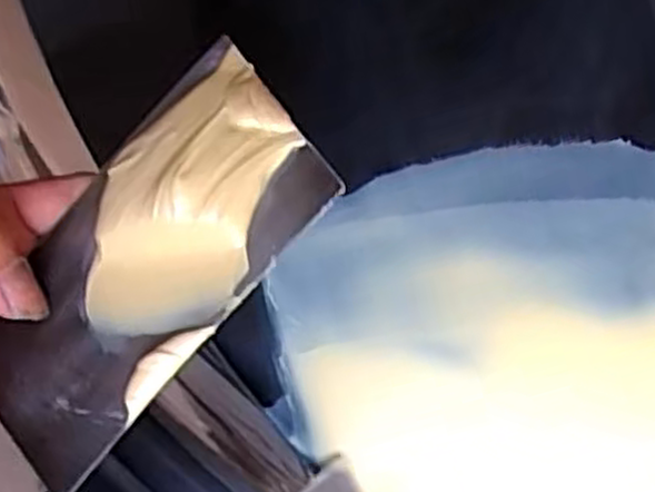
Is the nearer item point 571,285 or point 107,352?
point 107,352

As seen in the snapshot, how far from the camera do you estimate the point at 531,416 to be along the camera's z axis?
0.313 metres

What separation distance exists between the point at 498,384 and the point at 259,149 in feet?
0.429

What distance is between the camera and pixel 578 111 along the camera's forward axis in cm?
32.9

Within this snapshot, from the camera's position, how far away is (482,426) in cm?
31.6

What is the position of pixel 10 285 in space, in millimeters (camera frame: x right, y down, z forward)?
(-96, 12, 264)

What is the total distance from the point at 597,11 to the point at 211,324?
0.668ft

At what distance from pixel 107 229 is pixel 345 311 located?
0.099m

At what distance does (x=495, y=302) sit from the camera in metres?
0.317

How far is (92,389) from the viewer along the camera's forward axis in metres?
0.259

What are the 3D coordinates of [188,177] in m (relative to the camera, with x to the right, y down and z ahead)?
(-0.041, -0.020, 0.253)

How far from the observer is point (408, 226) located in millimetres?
326

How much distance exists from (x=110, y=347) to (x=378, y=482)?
0.121 metres

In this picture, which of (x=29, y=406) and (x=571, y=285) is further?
(x=571, y=285)

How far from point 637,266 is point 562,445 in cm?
7.4

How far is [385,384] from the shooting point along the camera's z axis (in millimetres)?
321

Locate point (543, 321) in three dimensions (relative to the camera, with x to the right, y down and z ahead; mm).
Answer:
(82, 29, 314)

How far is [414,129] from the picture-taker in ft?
1.124

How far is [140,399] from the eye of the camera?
25.1 centimetres

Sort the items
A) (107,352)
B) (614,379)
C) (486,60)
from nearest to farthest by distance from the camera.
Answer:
(107,352)
(614,379)
(486,60)

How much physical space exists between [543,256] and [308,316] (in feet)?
0.307

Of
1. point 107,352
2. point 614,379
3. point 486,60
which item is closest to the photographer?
point 107,352
